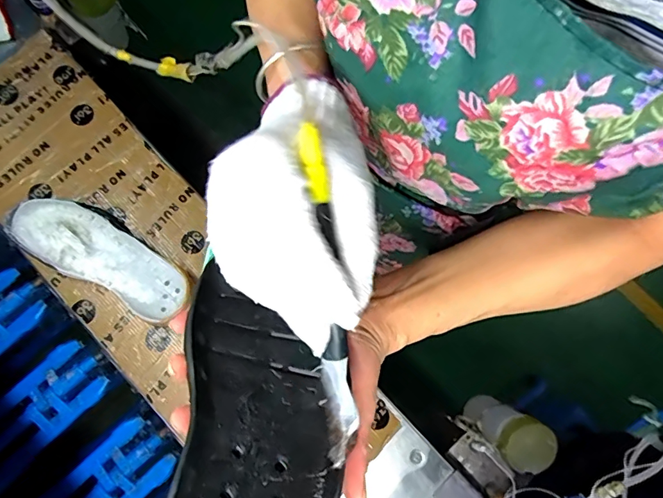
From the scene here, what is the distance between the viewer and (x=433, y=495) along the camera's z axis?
62.4 centimetres

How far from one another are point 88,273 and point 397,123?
486 mm

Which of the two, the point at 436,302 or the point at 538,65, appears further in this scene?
the point at 436,302

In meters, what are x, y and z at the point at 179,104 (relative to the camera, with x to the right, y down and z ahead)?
(-0.370, -0.351, 1.089)

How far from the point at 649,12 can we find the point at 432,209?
213 millimetres

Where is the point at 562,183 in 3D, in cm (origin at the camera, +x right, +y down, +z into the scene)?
(10.9, -3.1, 23.3)

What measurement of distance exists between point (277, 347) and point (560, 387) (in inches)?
53.67

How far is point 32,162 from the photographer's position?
637mm

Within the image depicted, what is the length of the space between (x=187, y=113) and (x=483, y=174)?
3.359ft

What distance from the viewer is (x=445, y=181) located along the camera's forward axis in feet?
0.937

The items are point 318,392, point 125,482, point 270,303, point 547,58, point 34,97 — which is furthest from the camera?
point 34,97

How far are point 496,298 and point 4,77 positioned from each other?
2.488ft

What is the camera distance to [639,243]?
0.340 meters

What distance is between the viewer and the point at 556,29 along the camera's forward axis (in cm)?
18.6

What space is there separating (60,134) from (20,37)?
18.4cm

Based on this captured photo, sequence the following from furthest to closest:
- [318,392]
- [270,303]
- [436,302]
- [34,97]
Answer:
[34,97], [436,302], [318,392], [270,303]

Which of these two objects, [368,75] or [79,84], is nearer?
[368,75]

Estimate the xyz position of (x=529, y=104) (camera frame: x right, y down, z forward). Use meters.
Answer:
(0.084, -0.062, 0.208)

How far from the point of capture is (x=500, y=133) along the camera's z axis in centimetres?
22.2

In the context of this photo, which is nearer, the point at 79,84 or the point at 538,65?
the point at 538,65

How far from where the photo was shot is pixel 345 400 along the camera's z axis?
0.237 m

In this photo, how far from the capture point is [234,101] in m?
1.238

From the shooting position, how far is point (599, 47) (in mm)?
183
